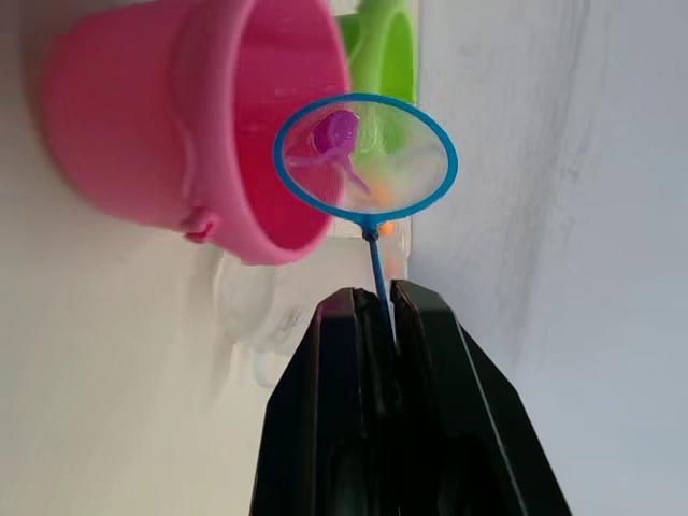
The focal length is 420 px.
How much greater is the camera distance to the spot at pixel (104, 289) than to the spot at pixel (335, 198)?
3.3 centimeters

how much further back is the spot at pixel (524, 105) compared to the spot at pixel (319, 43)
45.3 centimeters

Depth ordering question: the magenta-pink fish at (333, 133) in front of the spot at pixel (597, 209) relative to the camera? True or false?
True

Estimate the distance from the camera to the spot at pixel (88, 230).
16.8 centimeters

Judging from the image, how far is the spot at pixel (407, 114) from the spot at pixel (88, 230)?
14.0 centimeters

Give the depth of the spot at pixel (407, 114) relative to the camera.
18.0 centimeters

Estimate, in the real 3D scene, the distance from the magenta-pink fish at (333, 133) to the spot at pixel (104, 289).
11.9 centimeters

